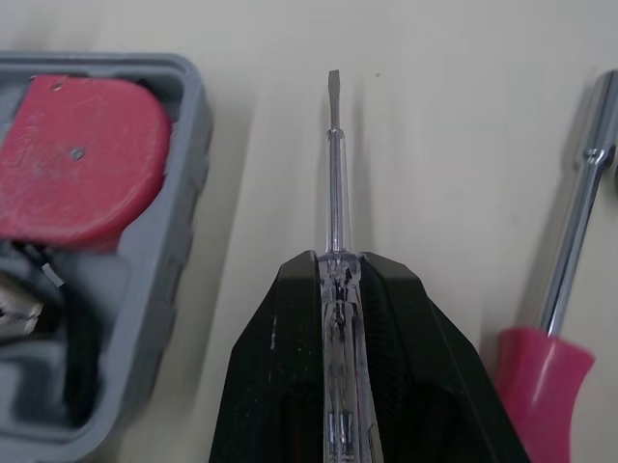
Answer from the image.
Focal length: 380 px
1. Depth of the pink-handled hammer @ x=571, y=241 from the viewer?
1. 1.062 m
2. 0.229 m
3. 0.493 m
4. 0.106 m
4
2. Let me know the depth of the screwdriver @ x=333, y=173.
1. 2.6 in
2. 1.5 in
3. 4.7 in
3
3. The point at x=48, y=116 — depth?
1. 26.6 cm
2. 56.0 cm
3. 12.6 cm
3
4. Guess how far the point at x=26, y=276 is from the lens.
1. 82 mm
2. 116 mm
2
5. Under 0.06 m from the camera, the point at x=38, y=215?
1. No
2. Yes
1
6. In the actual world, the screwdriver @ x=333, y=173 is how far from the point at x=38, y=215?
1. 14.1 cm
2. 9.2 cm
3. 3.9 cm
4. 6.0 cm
2
